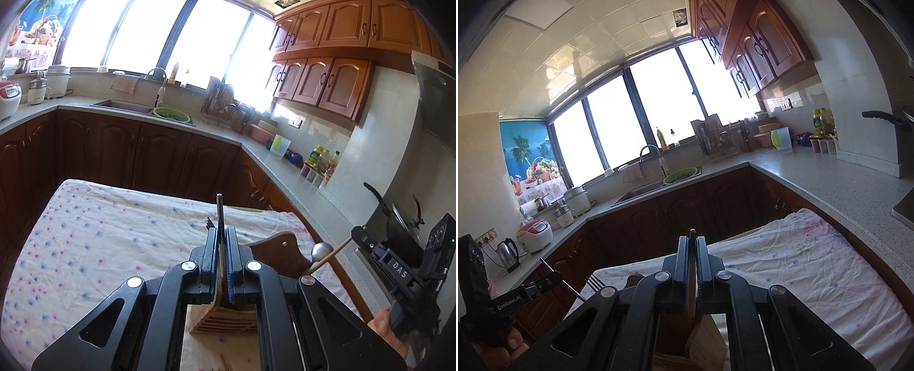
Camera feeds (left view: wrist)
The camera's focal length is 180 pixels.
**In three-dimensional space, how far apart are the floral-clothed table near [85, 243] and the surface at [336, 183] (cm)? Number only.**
105.8

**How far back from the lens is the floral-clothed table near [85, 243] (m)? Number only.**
0.249

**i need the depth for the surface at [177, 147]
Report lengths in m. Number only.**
1.163

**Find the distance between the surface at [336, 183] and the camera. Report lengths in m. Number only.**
0.807

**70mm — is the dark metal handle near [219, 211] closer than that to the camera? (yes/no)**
No

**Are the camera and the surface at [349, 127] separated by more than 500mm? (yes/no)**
Yes

